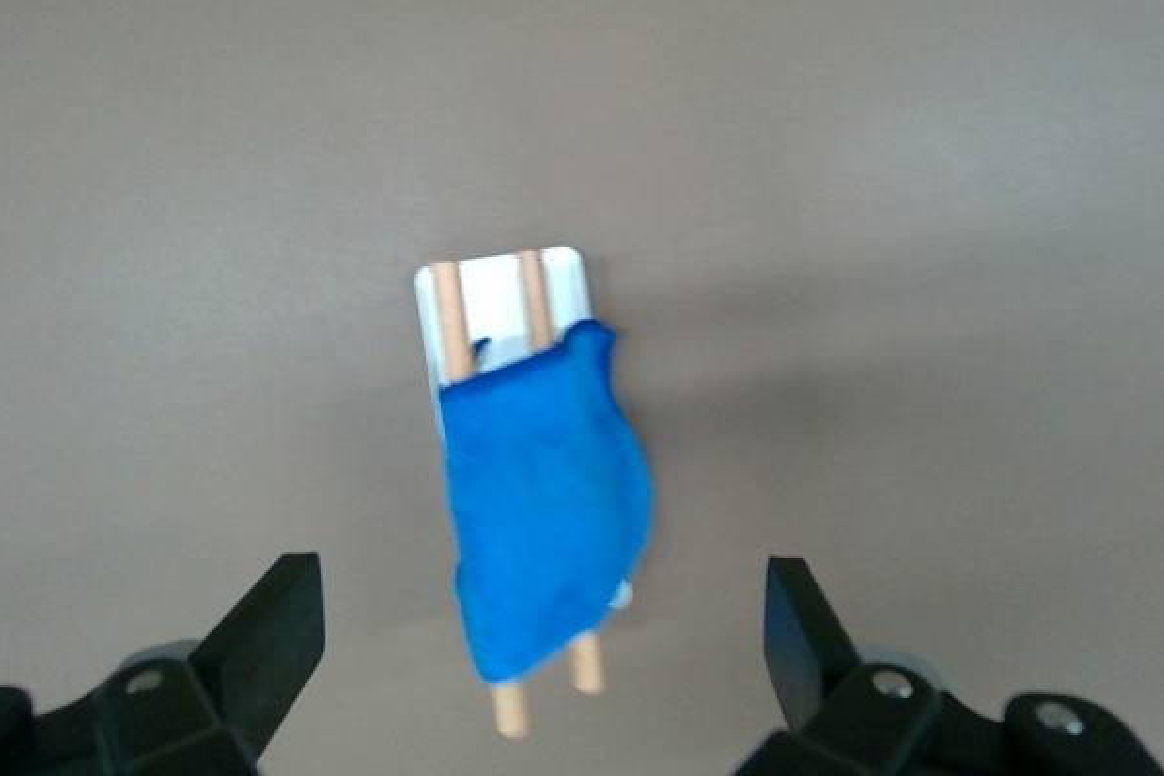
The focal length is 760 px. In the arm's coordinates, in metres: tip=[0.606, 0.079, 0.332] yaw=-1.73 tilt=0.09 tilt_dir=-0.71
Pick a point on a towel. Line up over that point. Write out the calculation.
Towel: at (548, 475)
Going straight down, the gripper lands at: (550, 438)
Gap right in the picture ~ -0.002 m
Gap up in the picture ~ -0.020 m
Picture right, in the arm's axes = (cos(yaw), sin(yaw)) = (cos(-1.73), sin(-1.73)) = (-0.159, -0.987)
Picture up, in the arm's axes = (-sin(yaw), cos(yaw)) = (0.987, -0.159)
Move = gap right * picture right + gap up * picture up = -0.002 * (-0.159, -0.987) + (-0.020) * (0.987, -0.159) = (-0.019, 0.005) m
Goal = tip + move = (0.606, 0.079) + (-0.019, 0.005) = (0.587, 0.084) m
Length of the move = sqrt((-0.019)**2 + 0.005**2) = 0.01965 m
Lined up before the move (within 0.02 m)? 0.01965 < 0.02, so yes
